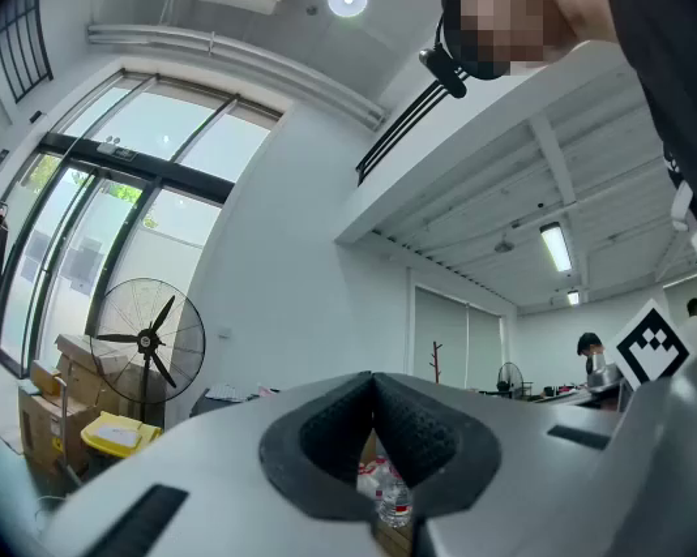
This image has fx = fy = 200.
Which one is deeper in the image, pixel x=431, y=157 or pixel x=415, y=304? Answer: Pixel x=415, y=304.
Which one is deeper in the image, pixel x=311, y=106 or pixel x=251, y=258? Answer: Pixel x=311, y=106.
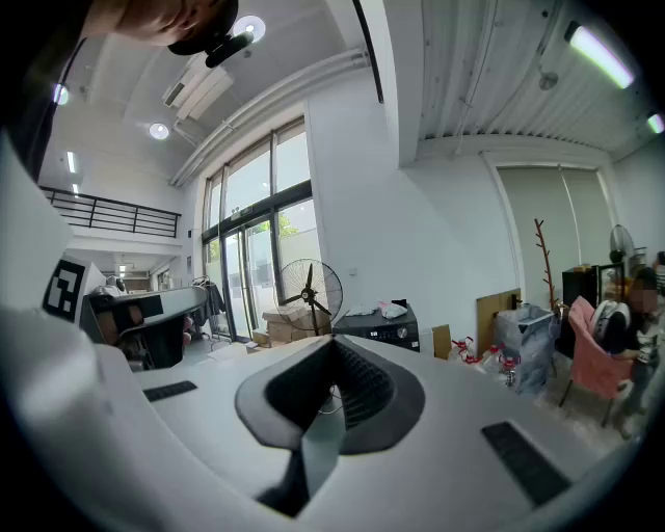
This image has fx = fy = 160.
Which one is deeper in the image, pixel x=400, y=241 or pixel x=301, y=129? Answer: Pixel x=301, y=129.
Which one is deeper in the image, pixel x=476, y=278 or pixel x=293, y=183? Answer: Pixel x=293, y=183.
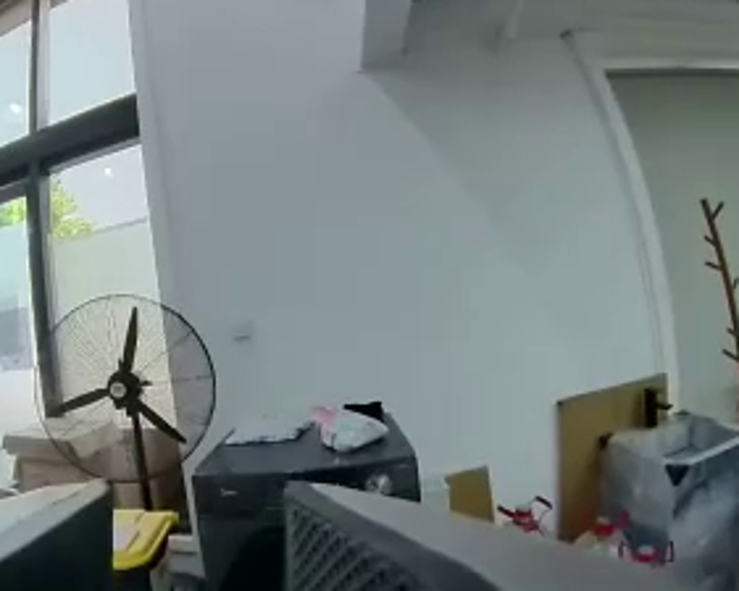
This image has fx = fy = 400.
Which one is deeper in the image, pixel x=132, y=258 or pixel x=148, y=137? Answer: Pixel x=132, y=258.
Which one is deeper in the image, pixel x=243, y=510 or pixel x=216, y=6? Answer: Pixel x=216, y=6.
